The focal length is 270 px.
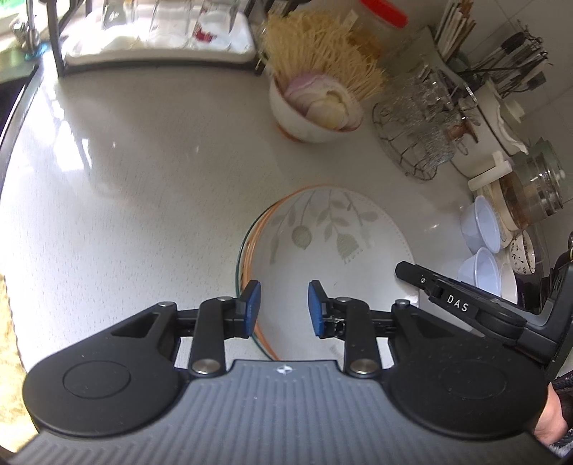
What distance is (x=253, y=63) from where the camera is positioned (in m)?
0.329

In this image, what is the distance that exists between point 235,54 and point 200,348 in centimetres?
36.3

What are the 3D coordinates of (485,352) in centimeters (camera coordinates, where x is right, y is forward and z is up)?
(5.6, 5.4, -3.7)

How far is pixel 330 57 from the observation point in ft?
0.856

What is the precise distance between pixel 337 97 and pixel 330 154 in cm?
10.5

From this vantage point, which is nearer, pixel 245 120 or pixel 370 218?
pixel 370 218

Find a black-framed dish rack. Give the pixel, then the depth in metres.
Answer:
[154,54], 0.261 metres

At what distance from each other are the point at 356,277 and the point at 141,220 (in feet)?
0.716

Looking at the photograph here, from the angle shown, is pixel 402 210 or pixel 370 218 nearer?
pixel 370 218

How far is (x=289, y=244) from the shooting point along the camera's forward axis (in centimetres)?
24.5

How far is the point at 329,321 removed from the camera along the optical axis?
102 millimetres

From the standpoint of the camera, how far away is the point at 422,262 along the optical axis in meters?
0.355

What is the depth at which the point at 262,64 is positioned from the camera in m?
0.330

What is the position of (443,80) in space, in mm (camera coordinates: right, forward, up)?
(273, 357, 249)

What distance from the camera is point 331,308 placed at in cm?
10.7

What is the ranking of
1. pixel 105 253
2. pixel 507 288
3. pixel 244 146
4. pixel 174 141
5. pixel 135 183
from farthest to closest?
pixel 507 288
pixel 244 146
pixel 174 141
pixel 135 183
pixel 105 253

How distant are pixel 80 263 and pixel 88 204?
55 mm

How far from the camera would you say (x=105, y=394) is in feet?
0.133
